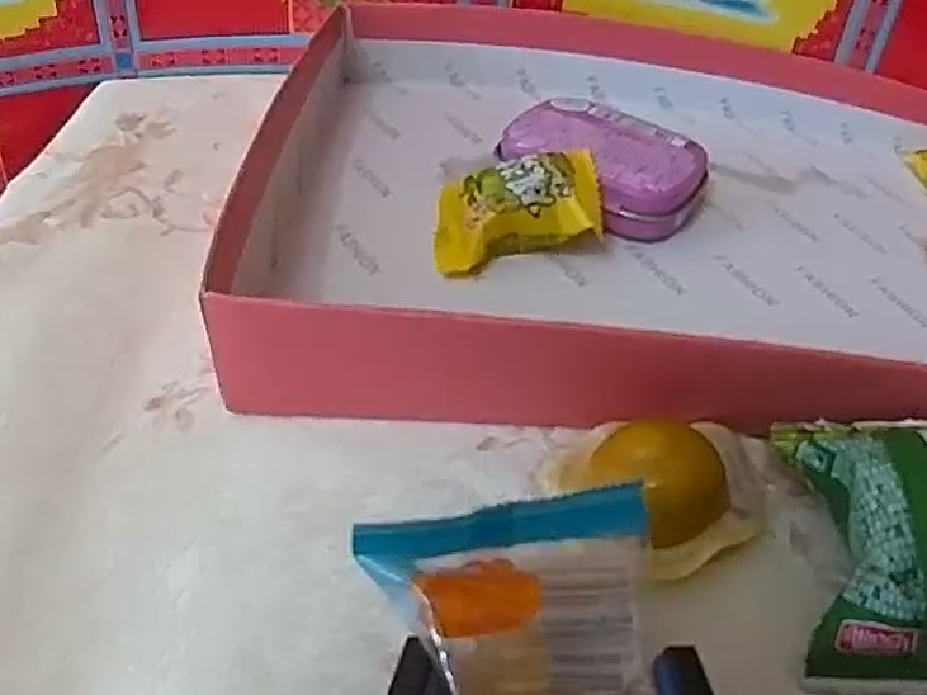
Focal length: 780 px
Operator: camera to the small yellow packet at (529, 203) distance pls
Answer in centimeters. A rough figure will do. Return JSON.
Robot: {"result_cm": 18}
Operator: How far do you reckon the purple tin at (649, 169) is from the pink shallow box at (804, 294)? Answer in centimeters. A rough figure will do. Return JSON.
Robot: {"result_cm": 6}
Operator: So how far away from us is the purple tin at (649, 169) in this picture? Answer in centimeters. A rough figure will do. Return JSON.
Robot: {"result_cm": 20}
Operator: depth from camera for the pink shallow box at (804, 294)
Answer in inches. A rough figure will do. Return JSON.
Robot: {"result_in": 8}
